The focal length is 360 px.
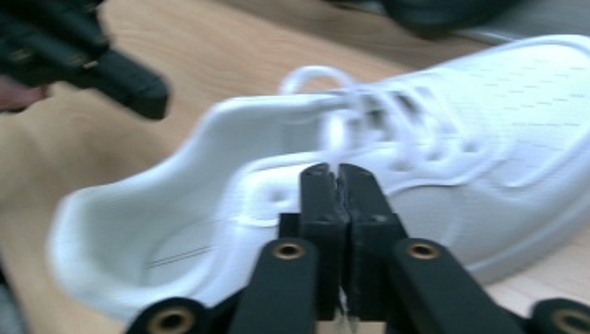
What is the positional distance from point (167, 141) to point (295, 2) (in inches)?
7.14

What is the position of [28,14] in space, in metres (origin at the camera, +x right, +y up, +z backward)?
(-0.140, 0.080, -0.193)

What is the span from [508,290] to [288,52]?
0.809 ft

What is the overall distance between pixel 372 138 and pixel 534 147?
63mm

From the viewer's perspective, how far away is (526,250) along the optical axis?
158mm

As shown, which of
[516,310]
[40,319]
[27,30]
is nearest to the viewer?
[516,310]

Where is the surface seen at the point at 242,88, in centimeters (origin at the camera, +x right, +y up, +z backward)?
(-4.6, 6.9, -31.8)

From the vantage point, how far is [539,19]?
237mm

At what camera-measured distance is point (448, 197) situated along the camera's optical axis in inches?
4.87

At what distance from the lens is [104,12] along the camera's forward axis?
0.503 m

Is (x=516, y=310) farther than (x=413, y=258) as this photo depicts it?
Yes

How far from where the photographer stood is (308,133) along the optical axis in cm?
14.5

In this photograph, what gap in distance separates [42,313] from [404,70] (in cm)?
32.7

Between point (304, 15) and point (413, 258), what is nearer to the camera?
point (413, 258)

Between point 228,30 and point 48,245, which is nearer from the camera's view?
point 48,245

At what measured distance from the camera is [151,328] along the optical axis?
5.4 cm

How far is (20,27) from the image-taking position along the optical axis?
18.6 centimetres

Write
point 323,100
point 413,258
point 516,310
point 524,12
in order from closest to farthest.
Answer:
point 413,258 < point 323,100 < point 516,310 < point 524,12

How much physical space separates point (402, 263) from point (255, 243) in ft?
0.160

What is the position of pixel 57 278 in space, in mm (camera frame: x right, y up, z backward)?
(-188, -88, -285)

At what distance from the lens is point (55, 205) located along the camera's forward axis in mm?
331

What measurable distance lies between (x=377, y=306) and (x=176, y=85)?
329mm

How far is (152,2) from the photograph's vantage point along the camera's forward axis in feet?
1.522
